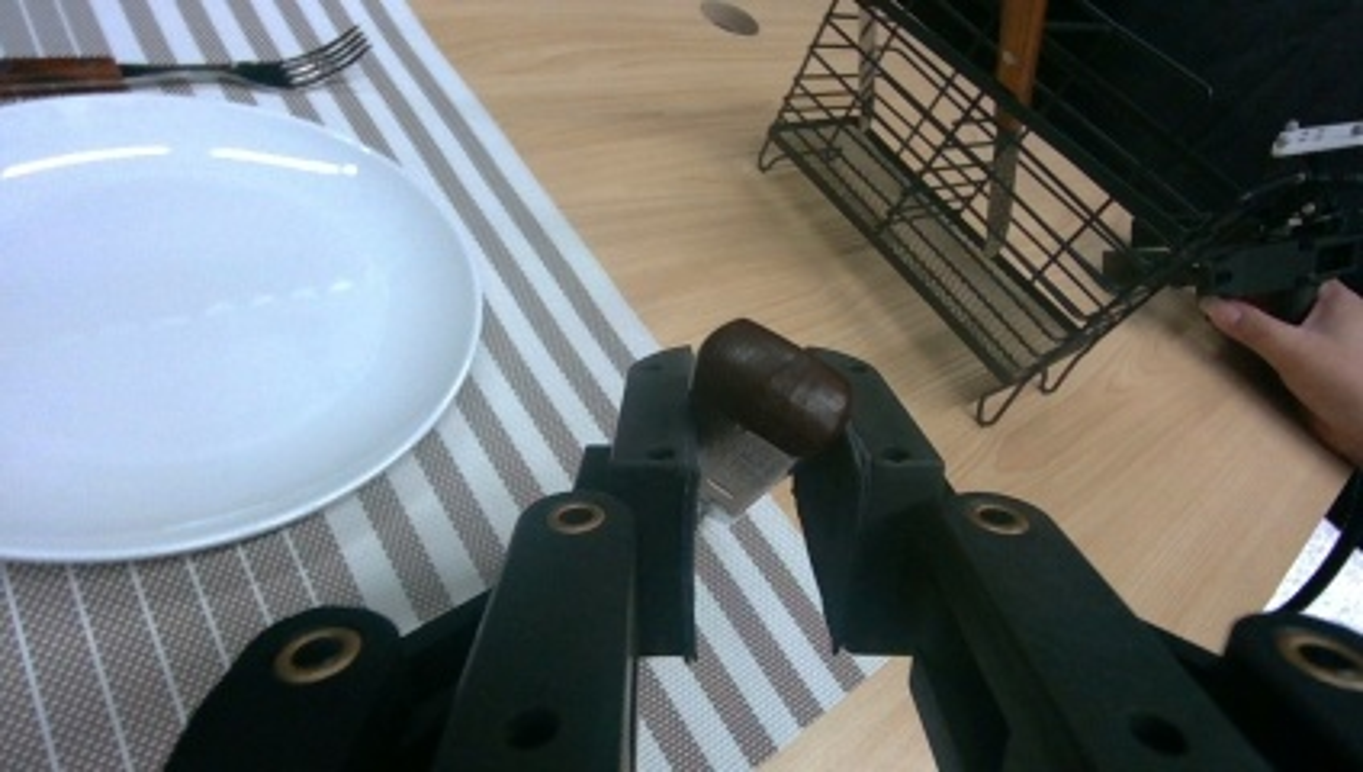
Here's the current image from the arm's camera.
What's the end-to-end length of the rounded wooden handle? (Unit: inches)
0.8
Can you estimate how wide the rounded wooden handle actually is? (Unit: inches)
0.5
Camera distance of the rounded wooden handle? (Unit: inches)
3.3
